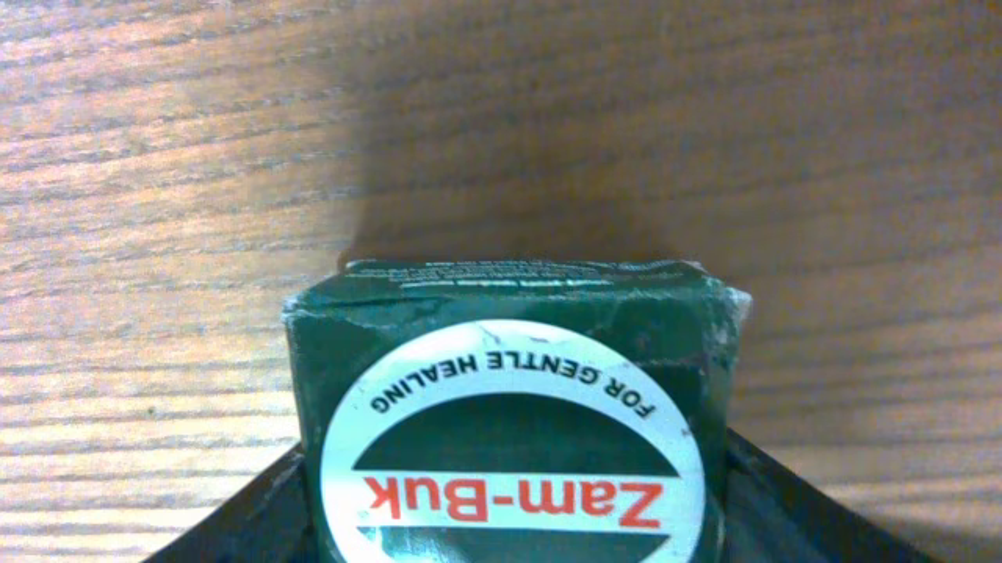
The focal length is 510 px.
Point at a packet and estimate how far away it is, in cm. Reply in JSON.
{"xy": [512, 383], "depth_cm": 6.9}
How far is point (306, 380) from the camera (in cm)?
7.1
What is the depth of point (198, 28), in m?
0.09
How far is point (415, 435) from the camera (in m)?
0.07
